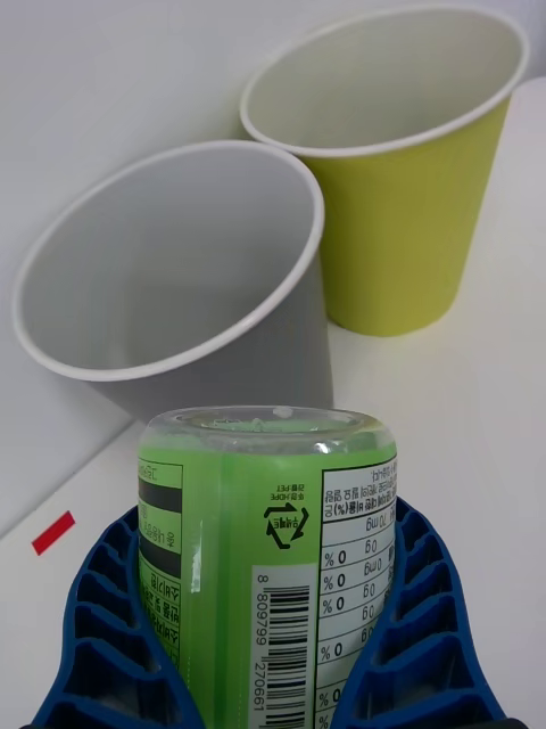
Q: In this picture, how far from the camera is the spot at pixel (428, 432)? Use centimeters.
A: Approximately 41.0 cm
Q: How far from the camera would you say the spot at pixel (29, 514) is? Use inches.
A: Approximately 18.6 in
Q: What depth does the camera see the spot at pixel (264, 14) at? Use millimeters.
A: Approximately 344 mm
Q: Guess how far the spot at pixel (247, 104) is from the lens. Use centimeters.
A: Approximately 33.9 cm
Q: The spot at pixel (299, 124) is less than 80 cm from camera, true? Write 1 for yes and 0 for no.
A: 1
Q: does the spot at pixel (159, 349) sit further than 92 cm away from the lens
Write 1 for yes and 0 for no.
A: 0
